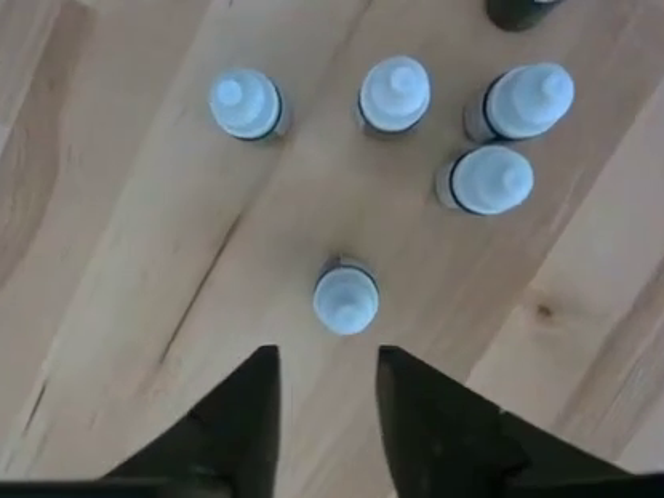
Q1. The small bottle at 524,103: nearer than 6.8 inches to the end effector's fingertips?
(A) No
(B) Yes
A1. (B)

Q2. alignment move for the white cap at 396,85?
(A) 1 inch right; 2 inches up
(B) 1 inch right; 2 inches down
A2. (A)

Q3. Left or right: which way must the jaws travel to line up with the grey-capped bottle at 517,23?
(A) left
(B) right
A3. (B)

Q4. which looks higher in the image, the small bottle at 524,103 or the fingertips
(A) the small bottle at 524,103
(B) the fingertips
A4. (A)

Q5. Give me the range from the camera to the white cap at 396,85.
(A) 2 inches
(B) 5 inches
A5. (B)

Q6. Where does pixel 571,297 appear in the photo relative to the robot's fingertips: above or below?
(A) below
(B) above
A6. (B)

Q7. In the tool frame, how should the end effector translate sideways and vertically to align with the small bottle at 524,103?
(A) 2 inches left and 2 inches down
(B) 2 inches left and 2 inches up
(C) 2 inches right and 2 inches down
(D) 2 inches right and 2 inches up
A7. (D)

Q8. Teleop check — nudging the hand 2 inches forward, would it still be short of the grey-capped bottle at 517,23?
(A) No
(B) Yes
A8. (B)

